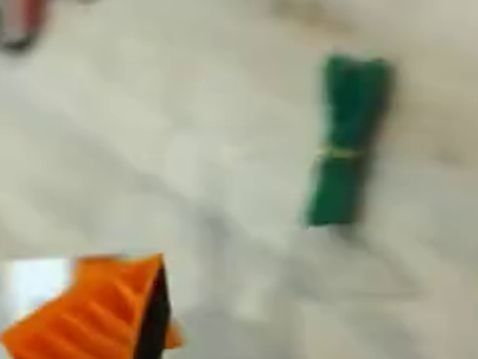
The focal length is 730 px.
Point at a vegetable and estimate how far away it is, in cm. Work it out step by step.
Pixel: (345, 168)
Opposite edges: (341, 225), (360, 58)
Size in pixels = √((360 - 341)² + (225 - 58)²) = 168 px
Real size ≈ 9.4 cm
Distance = focal length × real size / size in pixels = 730 × 9.4 / 168 = 40.8 cm
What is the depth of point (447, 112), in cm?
38.1
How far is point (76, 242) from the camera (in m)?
0.659
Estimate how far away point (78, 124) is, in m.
0.649
